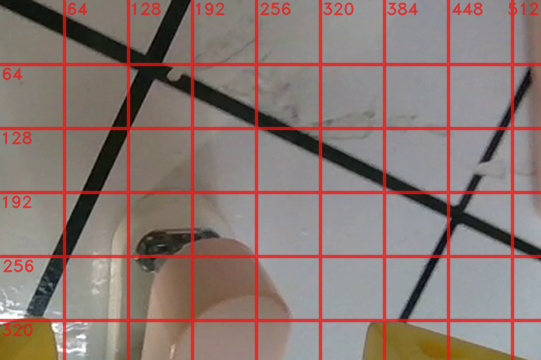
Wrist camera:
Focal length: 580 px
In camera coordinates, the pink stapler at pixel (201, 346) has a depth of 3.6 inches.
